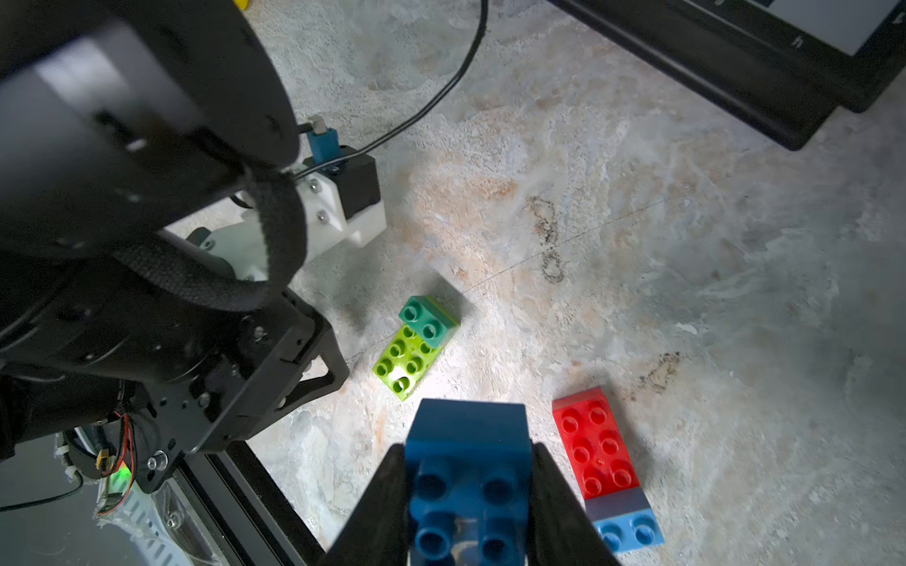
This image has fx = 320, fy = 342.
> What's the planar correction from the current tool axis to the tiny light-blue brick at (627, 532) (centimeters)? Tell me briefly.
Move 8.3 cm right and 8.9 cm down.
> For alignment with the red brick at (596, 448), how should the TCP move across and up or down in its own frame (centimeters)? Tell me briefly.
You'd move 7.6 cm right and 7.3 cm down.
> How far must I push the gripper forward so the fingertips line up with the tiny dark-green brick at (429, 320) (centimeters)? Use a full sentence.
Projected onto the approach axis, the distance from the fingertips to the tiny dark-green brick at (429, 320) comes to 10.6 cm.
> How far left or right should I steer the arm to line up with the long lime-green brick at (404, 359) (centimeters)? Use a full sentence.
The sideways correction needed to align the end effector with the long lime-green brick at (404, 359) is 3.9 cm left.
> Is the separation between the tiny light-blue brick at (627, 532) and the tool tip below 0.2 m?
yes
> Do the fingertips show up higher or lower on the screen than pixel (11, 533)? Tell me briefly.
In the picture, the fingertips appear higher than pixel (11, 533).
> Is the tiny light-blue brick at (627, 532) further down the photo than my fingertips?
Yes.
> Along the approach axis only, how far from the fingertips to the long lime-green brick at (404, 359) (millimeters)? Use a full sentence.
Looking down the gripper's axis, the fingertips are behind the long lime-green brick at (404, 359) by 109 mm.
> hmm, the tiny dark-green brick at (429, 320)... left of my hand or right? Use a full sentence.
Measured against the claw, the tiny dark-green brick at (429, 320) lies left.
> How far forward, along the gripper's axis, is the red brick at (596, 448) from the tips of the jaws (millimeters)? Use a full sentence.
Along the tool axis, the red brick at (596, 448) sits beyond the tool tip by 60 mm.
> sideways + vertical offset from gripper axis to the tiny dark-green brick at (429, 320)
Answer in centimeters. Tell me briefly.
Move the gripper 2.1 cm left and 2.3 cm down.
